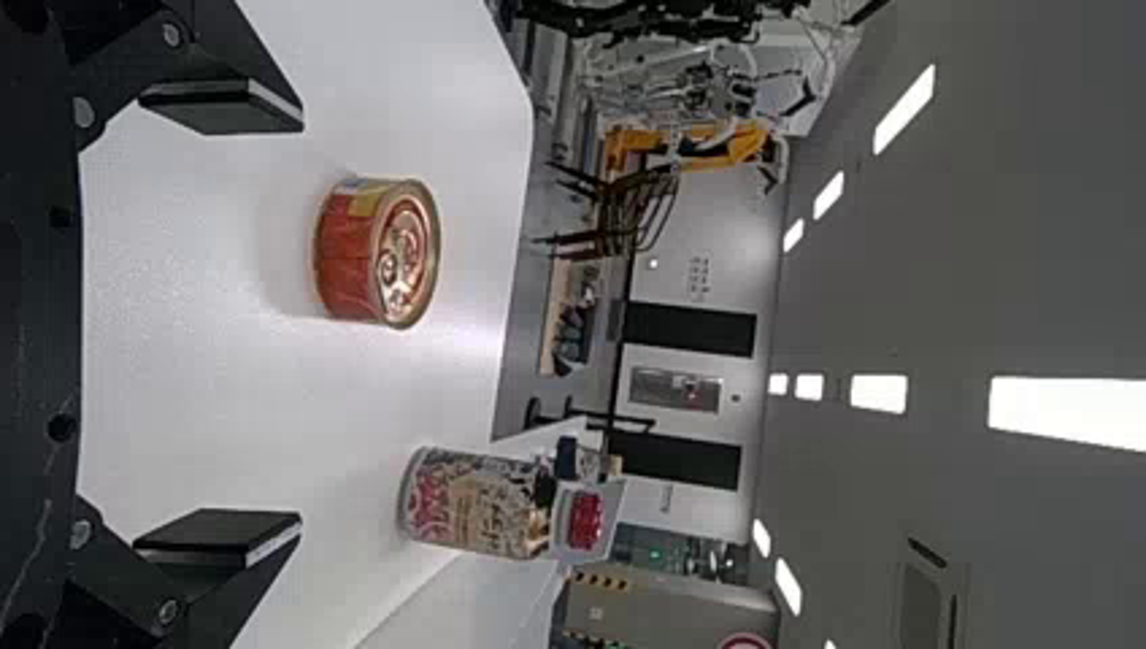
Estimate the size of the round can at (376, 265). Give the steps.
True size ≈ 6.7 cm
Edge pixels: (372, 321), (383, 181)
Size in the image = sqrt((383 - 372)^2 + (321 - 181)^2) = 140 px
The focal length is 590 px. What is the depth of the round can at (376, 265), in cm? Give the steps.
Distance = focal length * true size / size in the image = 590 * 6.7 / 140 = 28.2 cm
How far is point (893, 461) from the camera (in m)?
4.469
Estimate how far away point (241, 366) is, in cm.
24.2
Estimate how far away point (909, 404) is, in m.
4.311
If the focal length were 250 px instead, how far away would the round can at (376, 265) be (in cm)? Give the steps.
Distance = focal length * true size / size in the image = 250 * 6.7 / 140 = 12.0 cm
